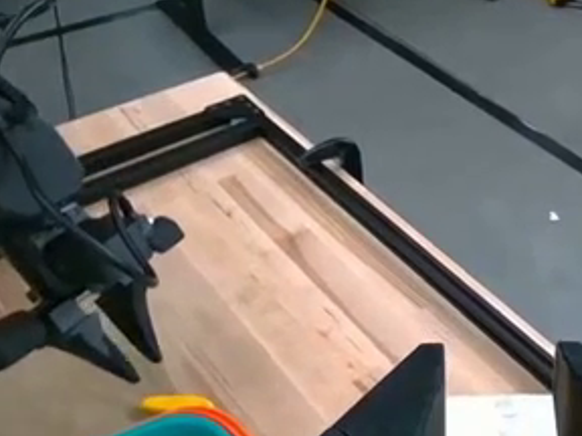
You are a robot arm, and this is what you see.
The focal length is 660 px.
Does the spot at (540, 61) appear closer to the camera than the spot at (578, 176) in this picture?
Answer:
No.
Report the depth value at the spot at (257, 180). Round it. Answer in a sentence.
Answer:
The photo places the spot at (257, 180) at a depth of 89 centimetres.
Work out how far the spot at (514, 194) is from the camera's viewpoint. Round it. Answer in a sentence.
Answer:
The distance from the camera to the spot at (514, 194) is 227 centimetres.
